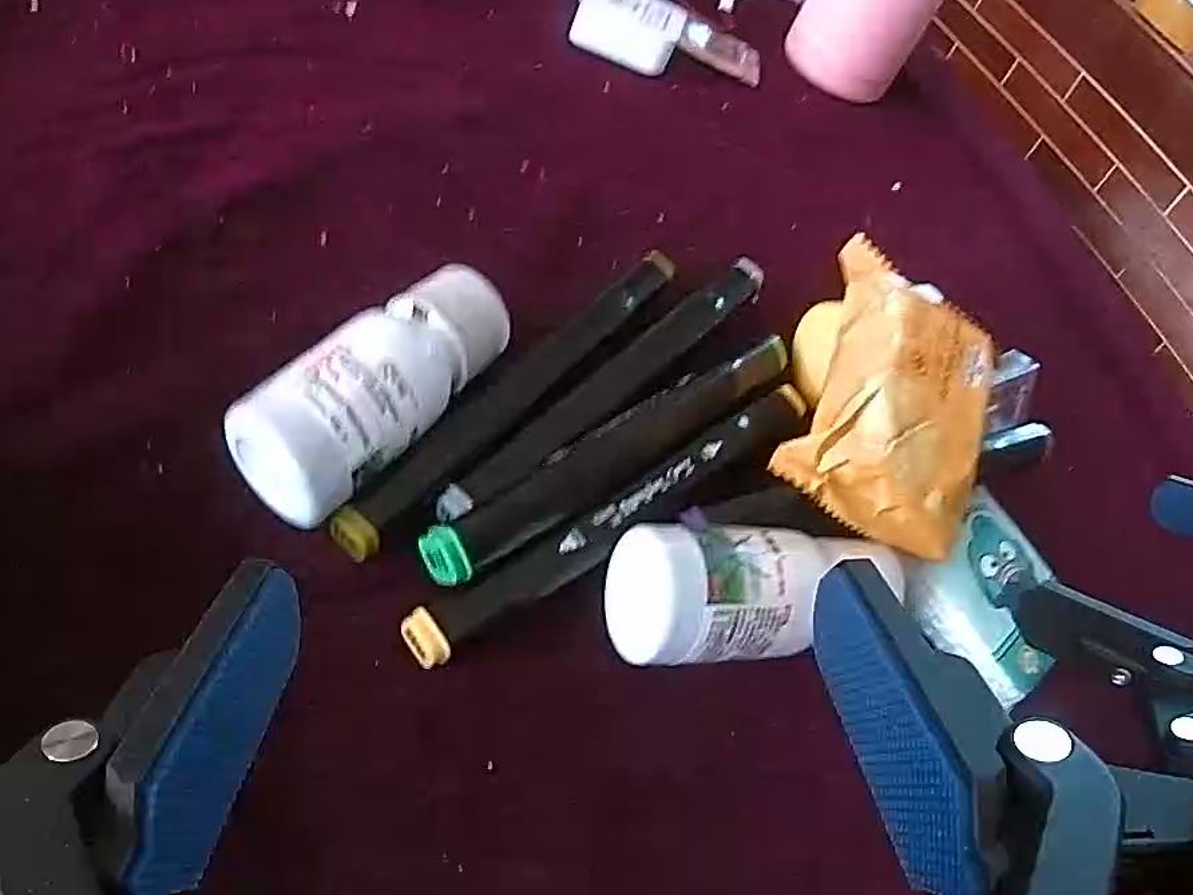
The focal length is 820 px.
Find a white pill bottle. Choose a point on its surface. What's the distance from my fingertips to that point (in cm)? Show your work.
Where the fingertips would meet: pixel (547, 572), depth ≈ 13.1 cm
White pill bottle: pixel (377, 381), depth ≈ 19.2 cm
Ahead = object depth - fingertip depth = 19.2 - 13.1 = 6.1 cm
Right of the fingertips ≈ -4.0 cm
Down from the fingertips ≈ -2.9 cm
Straight-line distance = √(ahead² + right² + down²) = √(6.1² + (-4.0)² + (-2.9)²) = 7.8 cm
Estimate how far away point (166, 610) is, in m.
0.171
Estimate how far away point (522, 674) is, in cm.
18.9
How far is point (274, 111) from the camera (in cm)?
28.5
